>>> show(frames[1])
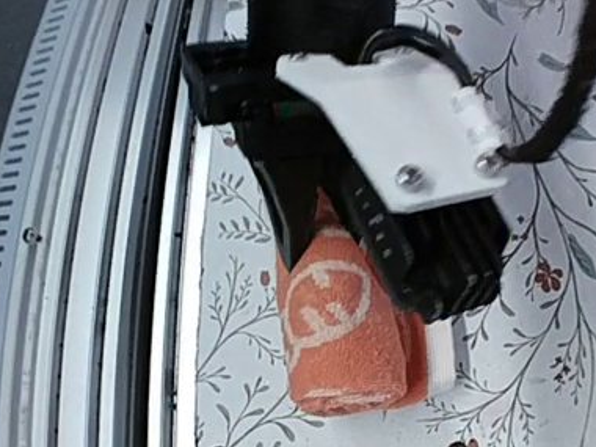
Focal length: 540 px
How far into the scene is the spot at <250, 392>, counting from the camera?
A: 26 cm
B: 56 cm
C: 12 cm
A
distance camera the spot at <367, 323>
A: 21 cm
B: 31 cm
A
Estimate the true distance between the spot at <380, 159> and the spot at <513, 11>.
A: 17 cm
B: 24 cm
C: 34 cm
B
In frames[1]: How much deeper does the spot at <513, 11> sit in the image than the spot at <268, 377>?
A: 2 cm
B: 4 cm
B
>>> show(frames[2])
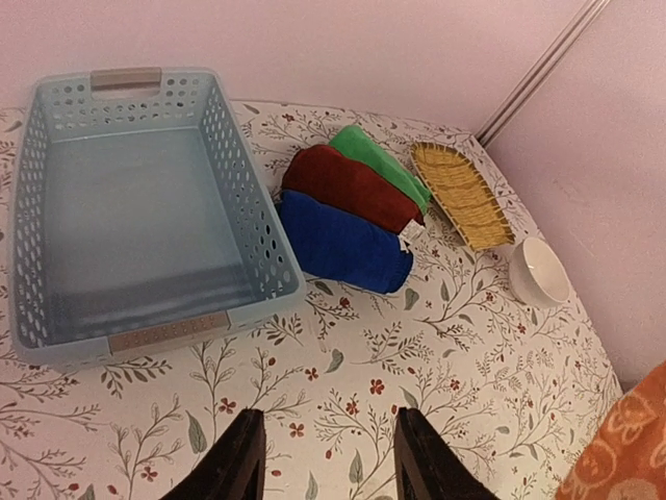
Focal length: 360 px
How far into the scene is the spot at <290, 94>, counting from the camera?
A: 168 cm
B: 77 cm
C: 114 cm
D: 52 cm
D
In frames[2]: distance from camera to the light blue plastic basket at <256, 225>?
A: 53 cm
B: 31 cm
B
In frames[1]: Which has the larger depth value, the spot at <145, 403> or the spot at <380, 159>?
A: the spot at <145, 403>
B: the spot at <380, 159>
A
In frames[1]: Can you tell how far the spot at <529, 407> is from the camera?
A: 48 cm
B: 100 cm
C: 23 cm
C
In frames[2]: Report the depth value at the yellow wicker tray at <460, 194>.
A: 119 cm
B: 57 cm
B
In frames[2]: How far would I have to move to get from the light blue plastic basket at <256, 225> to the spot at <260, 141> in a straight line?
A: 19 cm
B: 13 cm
A
